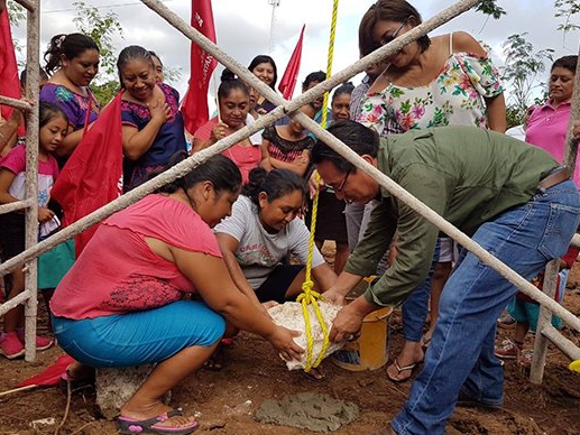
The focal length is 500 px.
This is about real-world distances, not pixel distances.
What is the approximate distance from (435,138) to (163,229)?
1245mm

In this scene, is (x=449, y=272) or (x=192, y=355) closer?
(x=192, y=355)

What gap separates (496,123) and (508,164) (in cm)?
83

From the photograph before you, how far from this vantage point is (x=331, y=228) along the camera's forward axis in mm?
4448

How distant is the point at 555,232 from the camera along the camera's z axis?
2.16 metres

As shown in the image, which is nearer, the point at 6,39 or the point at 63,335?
the point at 63,335

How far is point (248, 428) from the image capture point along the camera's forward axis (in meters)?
2.28

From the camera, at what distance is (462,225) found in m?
2.33

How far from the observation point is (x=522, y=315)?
3.34m

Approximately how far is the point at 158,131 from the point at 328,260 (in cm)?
330

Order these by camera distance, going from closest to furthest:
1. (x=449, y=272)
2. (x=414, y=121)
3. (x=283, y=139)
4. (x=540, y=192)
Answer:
(x=540, y=192) → (x=414, y=121) → (x=449, y=272) → (x=283, y=139)

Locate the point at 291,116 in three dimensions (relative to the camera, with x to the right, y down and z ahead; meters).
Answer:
(0.00, -0.39, 1.94)

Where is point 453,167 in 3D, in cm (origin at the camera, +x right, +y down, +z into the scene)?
(68, -21, 211)

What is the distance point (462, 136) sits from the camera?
221cm

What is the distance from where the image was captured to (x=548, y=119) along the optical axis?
416 centimetres

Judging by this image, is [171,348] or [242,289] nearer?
[171,348]

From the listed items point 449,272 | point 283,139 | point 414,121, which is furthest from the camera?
point 283,139

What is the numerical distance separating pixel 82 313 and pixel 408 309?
178 centimetres

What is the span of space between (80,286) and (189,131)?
2.53 meters

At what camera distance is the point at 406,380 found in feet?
9.64

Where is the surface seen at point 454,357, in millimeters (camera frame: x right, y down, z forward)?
(662, 561, 2043)

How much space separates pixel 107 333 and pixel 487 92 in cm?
234

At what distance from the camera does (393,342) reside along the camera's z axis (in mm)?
3529
